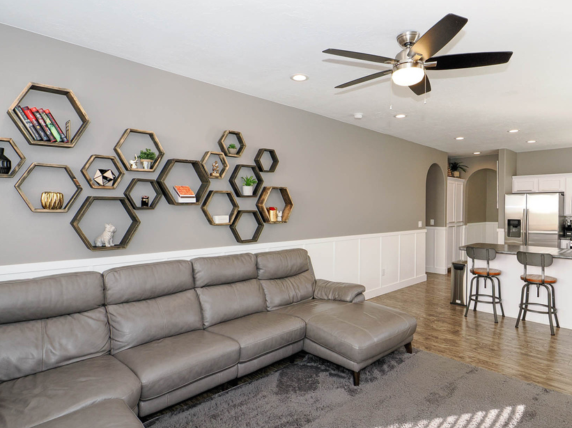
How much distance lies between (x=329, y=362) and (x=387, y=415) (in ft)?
3.02

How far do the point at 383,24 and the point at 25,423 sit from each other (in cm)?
311

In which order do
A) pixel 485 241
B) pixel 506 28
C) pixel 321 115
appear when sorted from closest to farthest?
pixel 506 28 < pixel 321 115 < pixel 485 241

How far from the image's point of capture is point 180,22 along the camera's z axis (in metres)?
2.56

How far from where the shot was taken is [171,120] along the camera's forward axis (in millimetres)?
3581

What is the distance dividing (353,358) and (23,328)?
233 cm

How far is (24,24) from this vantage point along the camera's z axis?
2.72m

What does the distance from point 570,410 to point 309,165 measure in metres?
3.59

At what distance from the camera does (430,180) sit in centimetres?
797

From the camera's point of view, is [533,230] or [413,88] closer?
[413,88]

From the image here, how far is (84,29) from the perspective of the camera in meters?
2.75

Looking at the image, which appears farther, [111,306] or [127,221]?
[127,221]

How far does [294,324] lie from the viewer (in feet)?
10.6

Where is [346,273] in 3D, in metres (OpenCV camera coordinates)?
(0.93, 0.89, 5.35)

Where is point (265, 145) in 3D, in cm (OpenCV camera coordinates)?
(-23, -83, 434)

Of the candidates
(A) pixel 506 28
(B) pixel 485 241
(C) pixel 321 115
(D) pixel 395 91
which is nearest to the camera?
(A) pixel 506 28

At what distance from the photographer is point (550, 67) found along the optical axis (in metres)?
3.07

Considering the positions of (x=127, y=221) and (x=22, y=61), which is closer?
(x=22, y=61)

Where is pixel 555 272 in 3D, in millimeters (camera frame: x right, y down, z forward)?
(3387, 735, 4264)

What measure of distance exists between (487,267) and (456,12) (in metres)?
3.59

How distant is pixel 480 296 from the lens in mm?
4897

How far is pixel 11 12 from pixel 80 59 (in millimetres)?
539

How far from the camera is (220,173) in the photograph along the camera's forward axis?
3.92 meters
